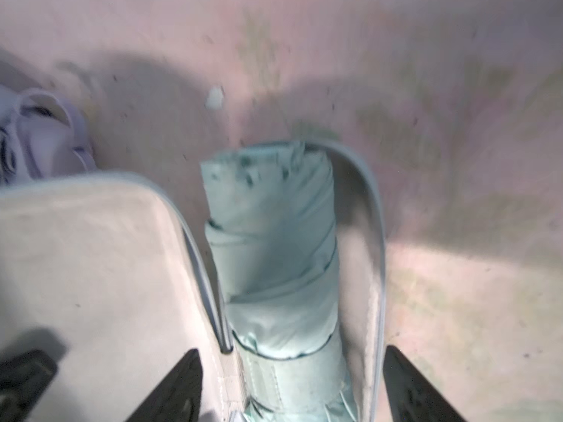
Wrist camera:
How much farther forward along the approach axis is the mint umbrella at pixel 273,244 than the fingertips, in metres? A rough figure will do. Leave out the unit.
0.02
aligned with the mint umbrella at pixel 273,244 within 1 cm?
No.
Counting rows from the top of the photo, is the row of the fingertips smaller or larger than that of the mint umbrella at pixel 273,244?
Larger.
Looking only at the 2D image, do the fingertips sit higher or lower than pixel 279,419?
Higher.
